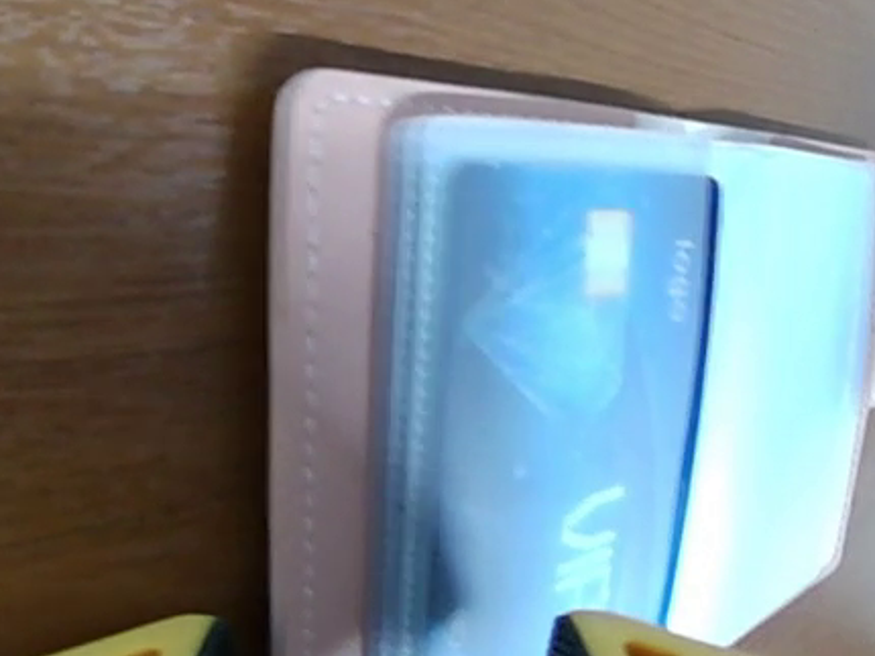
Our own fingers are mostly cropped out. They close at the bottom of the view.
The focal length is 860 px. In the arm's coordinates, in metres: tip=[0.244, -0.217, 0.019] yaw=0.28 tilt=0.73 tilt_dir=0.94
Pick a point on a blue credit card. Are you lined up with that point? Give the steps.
Blue credit card: at (550, 280)
Spot straight below the gripper: (391, 612)
Offset right in the picture ≈ 0.024 m
Offset up in the picture ≈ 0.039 m
Picture right, in the arm's axes = (cos(yaw), sin(yaw)) = (cos(0.28), sin(0.28)) = (0.961, 0.276)
Picture up, in the arm's axes = (-sin(yaw), cos(yaw)) = (-0.276, 0.961)
Move = offset right × picture right + offset up × picture up = 0.024 × (0.961, 0.276) + 0.039 × (-0.276, 0.961) = (0.012, 0.044) m
Target = tip + move = (0.244, -0.217) + (0.012, 0.044) = (0.256, -0.173) m
Distance to move = √(0.012² + 0.044²) = 0.046 m
Lined up (within 0.02 m)? 0.046 ≥ 0.02, so no
